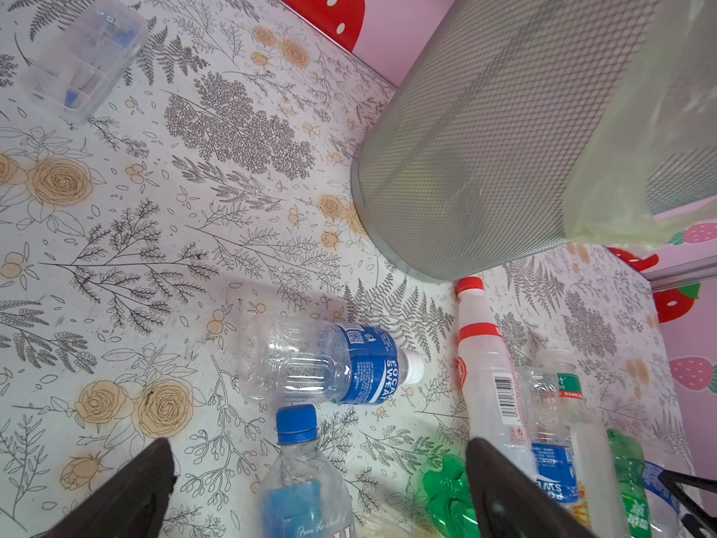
**Question:** what is distance between the point at (537, 209) and the point at (650, 367)
Report lengths in cm. Roughly is fine. Digits only.
**Answer:** 61

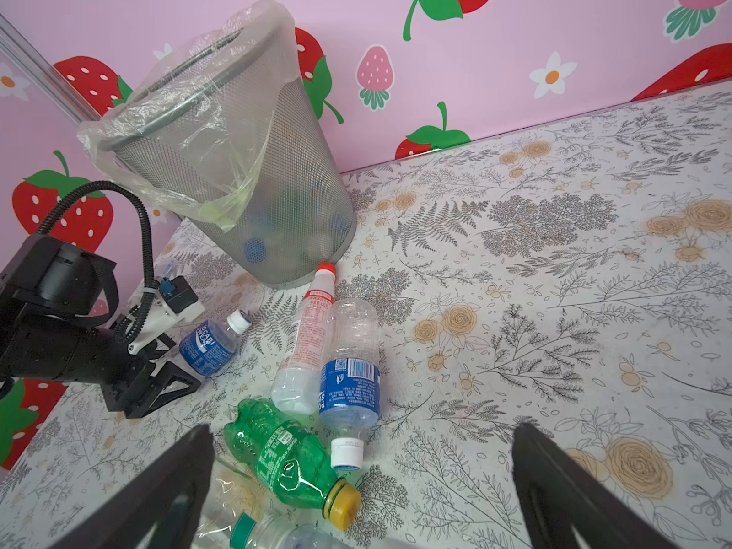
**Question:** what is distance between the point at (102, 24) and the point at (339, 337)
Report lengths in cm. Roughly is fine. Digits only.
**Answer:** 71

